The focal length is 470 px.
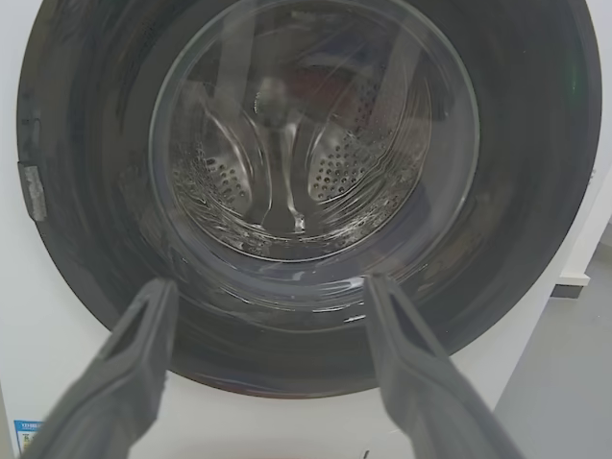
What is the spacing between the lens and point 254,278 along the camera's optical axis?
51.6 centimetres

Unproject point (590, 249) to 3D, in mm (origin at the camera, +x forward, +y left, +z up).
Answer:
(1312, -787, -55)

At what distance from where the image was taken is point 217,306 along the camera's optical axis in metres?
0.475

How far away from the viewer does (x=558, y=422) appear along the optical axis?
0.885m

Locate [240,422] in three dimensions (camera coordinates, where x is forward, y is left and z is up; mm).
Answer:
(566, 81, -238)

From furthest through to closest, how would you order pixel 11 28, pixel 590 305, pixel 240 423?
pixel 590 305 > pixel 240 423 > pixel 11 28

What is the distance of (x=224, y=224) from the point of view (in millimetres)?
498

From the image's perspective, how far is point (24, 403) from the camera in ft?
1.677

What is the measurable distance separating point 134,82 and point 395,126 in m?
0.244

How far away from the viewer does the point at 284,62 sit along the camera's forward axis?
0.432 m

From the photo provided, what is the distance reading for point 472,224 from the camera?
469 mm

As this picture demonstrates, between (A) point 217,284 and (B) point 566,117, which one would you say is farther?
(A) point 217,284

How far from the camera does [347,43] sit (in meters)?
0.424

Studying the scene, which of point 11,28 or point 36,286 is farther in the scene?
point 36,286

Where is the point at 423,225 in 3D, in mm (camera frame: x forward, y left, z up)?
(516, -127, 4)

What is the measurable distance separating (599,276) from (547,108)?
1374mm

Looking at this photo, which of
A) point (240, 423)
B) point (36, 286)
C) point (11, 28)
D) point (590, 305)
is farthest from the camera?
point (590, 305)

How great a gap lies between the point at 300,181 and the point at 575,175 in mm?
259

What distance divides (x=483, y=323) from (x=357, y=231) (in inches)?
6.46

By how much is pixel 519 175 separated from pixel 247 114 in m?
0.260

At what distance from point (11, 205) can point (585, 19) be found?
1.654ft

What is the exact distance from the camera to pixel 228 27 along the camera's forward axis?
0.396m
